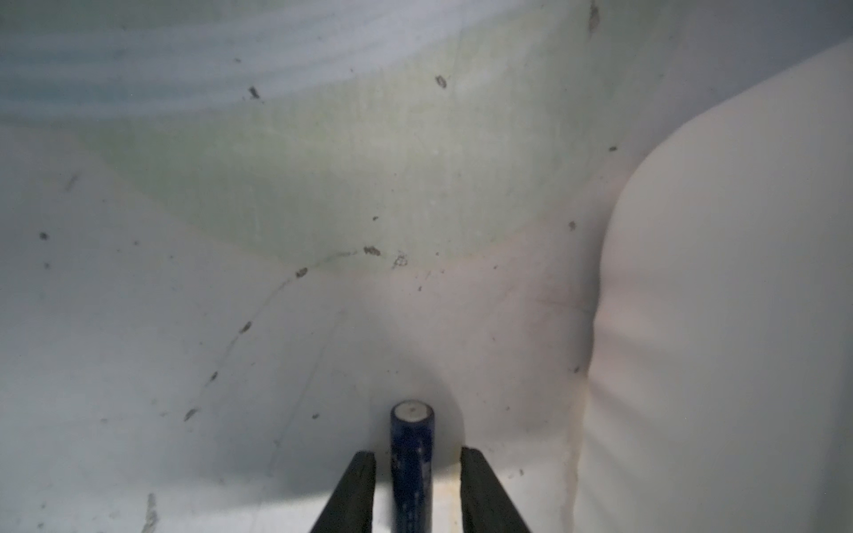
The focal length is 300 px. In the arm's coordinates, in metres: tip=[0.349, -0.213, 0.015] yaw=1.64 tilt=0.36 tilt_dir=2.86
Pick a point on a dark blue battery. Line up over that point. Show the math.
Dark blue battery: pixel (413, 417)
Where the gripper would land: (418, 451)
Error right in the image ~ -0.003 m
Error up in the image ~ 0.015 m
Image right, in the arm's axes = (cos(yaw), sin(yaw)) = (cos(1.64), sin(1.64)) = (-0.069, 0.998)
Image up, in the arm's axes = (-sin(yaw), cos(yaw)) = (-0.998, -0.069)
Move = error right * image right + error up * image up = -0.003 * (-0.069, 0.998) + 0.015 * (-0.998, -0.069) = (-0.015, -0.004) m
Target = tip + move = (0.349, -0.213) + (-0.015, -0.004) = (0.334, -0.217) m
Distance to move = sqrt((-0.015)**2 + (-0.004)**2) = 0.016 m
Lined up already (within 0.02 m)? 0.016 < 0.02, so yes
